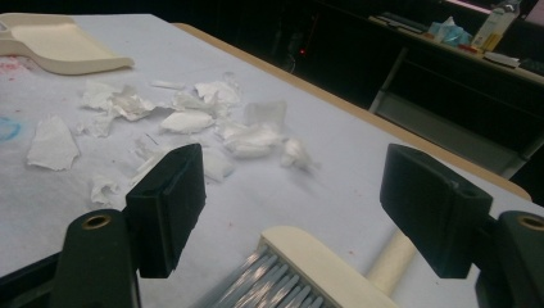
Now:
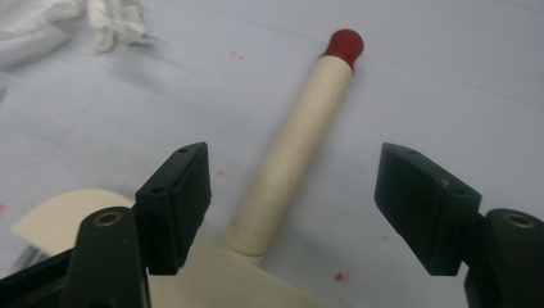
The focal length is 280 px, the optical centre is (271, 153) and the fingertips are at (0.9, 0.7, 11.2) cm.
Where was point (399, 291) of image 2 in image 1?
out of view
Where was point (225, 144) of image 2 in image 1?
[353, 237]
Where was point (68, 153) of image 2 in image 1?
[266, 210]
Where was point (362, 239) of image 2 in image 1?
out of view
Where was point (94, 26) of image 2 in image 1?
[288, 153]
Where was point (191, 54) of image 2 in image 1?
[332, 184]
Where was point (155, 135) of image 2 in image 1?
[313, 218]
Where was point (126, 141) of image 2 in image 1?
[296, 215]
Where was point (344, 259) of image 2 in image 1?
out of view
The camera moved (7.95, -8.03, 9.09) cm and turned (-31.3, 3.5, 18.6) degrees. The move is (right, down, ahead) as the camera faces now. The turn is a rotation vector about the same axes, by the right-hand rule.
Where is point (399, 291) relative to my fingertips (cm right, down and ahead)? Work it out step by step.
Match in image 1: out of view, so can't triangulate
Estimated depth ≈ 12.9 cm
Right of the camera = (x - centre x) × depth / focal length = (399 - 271) × 12.9 / 280 = 5.9 cm
Down from the camera = (y - centre y) × depth / focal length = (291 - 153) × 12.9 / 280 = 6.4 cm
From the fingertips = (right, down, depth) - fingertips = (5.9, 6.4, 12.9) - (0.9, 0.7, 11.2) = (5.0, 5.7, 1.7) cm
Between the fingers? no
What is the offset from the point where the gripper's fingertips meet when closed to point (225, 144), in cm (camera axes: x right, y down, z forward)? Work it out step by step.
Match in image 1: (353, 237)
Lens distortion: small
Corrected for the turn = (353, 237) rotated by (31.3, -3.5, -18.6) degrees = (333, 54)
Disparity in x = 333 - 225 = 108 px
Pixels from centre = 333 - 271 = 62 px
Depth = (focal length × move right - pixels from centre × move ahead) / disparity = (280 × 7.95 - 62 × 9.09) / 108 = (2226 - 563.58) / 108 = 1662.42 / 108 = 15.4 cm
Right of the camera = (x - centre x) × depth / focal length = (225 - 271) × 15.4 / 280 = -2.5 cm
Down from the camera = (y - centre y) × depth / focal length = (144 - 153) × 15.4 / 280 = -0.5 cm
From the fingertips = (right, down, depth) - fingertips = (-2.5, -0.5, 15.4) - (0.9, 0.7, 11.2) = (-3.4, -1.2, 4.2) cm
Between the fingers? no
